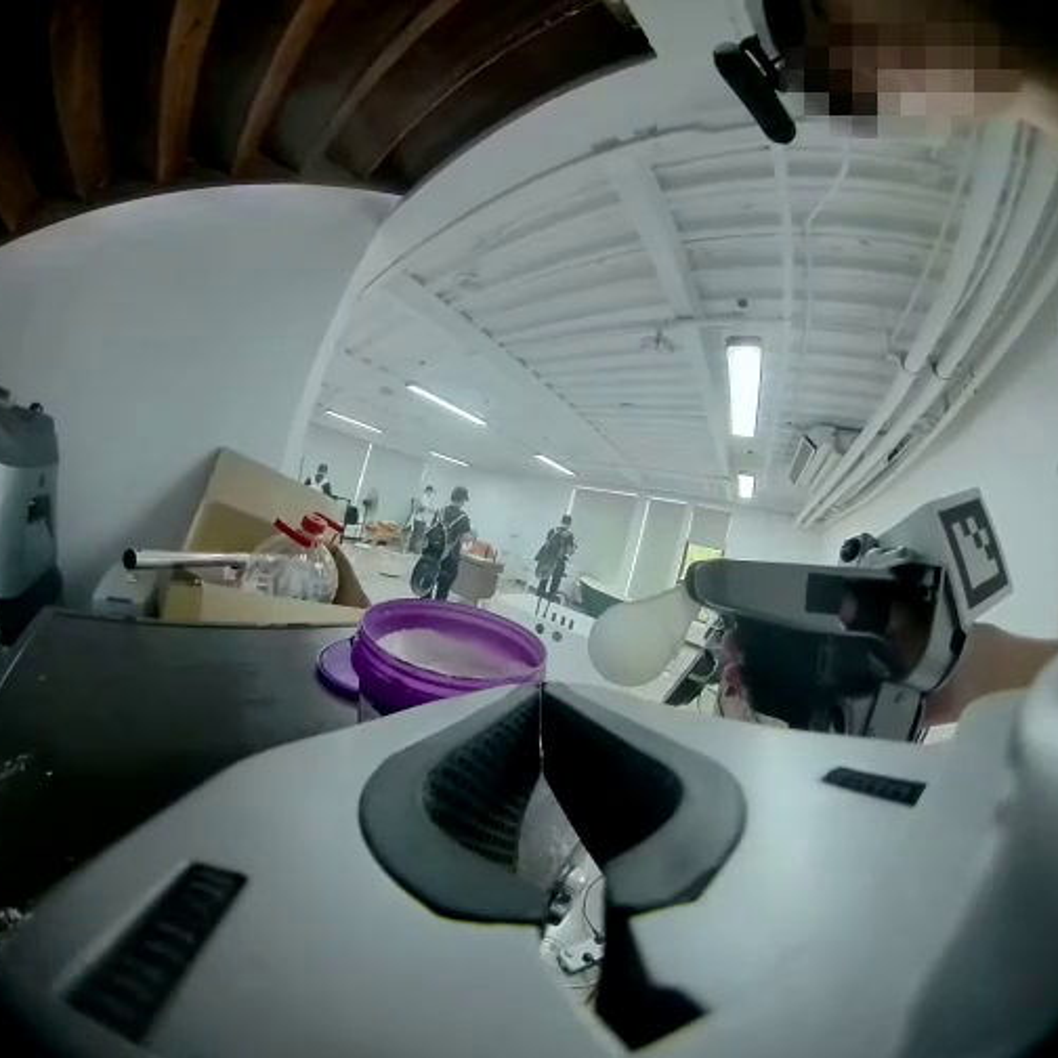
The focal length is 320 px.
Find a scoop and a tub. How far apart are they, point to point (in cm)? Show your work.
Scoop: pixel (643, 630), depth ≈ 16.7 cm
Tub: pixel (446, 649), depth ≈ 31.9 cm
Gap in the image plane ≈ 17.0 cm
Depth gap = 31.9 - 16.7 = 15.2 cm
Distance = √(gap in the image plane² + depth gap²) = √(17.0² + 15.2²) = 22.8 cm
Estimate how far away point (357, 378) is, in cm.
377.0
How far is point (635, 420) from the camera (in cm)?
347.6
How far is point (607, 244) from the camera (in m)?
1.316
